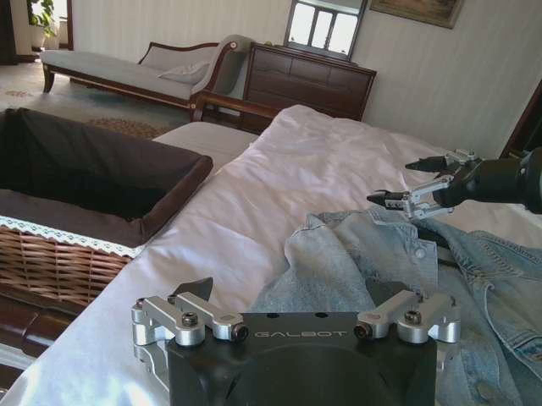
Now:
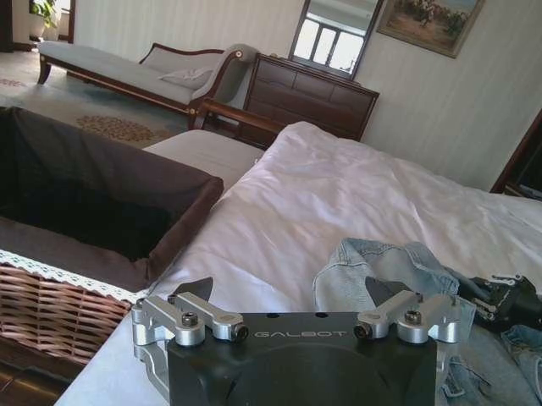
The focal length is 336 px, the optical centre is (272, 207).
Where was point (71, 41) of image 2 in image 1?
[71, 48]
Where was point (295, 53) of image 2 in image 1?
[291, 39]
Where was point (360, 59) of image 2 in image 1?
[355, 39]
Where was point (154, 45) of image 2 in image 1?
[151, 44]
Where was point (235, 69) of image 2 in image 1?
[231, 61]
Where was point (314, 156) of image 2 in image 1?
[306, 135]
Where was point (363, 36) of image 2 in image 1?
[357, 15]
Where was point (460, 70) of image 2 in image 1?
[458, 40]
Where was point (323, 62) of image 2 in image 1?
[321, 45]
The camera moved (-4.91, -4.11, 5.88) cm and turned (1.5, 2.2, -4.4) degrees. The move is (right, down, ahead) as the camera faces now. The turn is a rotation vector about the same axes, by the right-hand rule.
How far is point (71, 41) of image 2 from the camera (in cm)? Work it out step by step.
Match in image 1: (71, 48)
Lens distortion: small
Without the rotation = (71, 48) rotated by (-1.5, -2.2, 4.4) degrees = (69, 40)
Shift in x = 69 - 71 = -2 px, too small to triangulate
Depth ≈ 333.4 cm
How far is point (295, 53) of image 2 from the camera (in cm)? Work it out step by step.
Match in image 1: (291, 39)
Lens distortion: small
Without the rotation = (291, 39) rotated by (-1.5, -2.2, 4.4) degrees = (290, 52)
Shift in x = 290 - 295 = -5 px, too small to triangulate
Depth ≈ 311.9 cm
